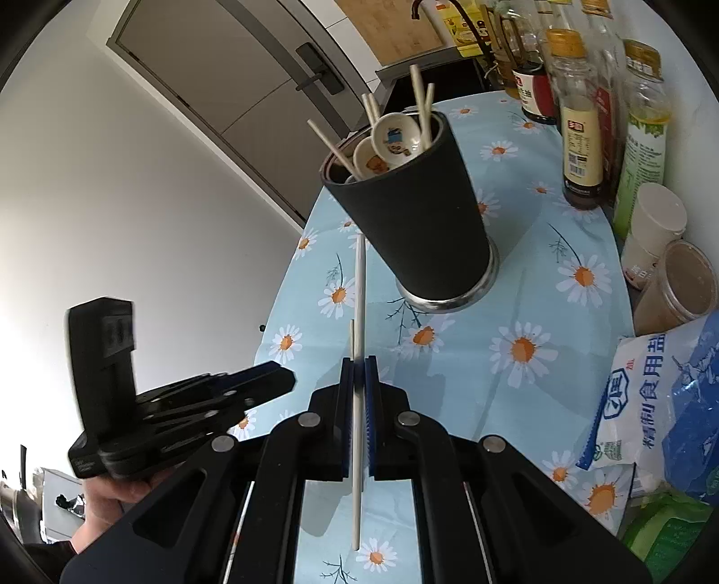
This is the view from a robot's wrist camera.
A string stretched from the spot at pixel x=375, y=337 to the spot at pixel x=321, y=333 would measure 7.8 cm.
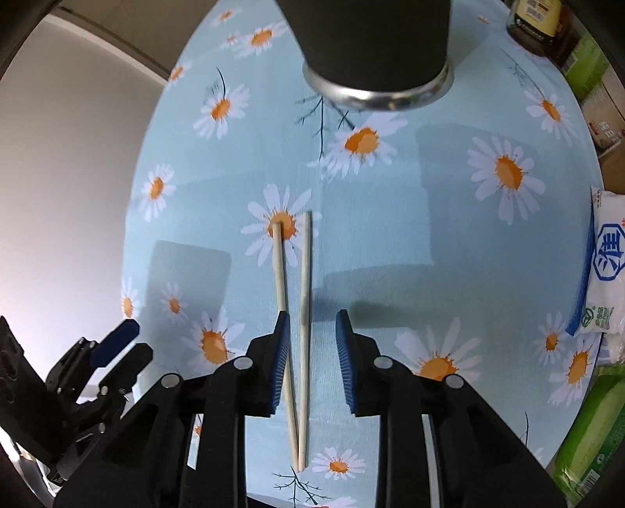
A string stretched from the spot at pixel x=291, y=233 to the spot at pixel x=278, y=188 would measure 3.2 cm.
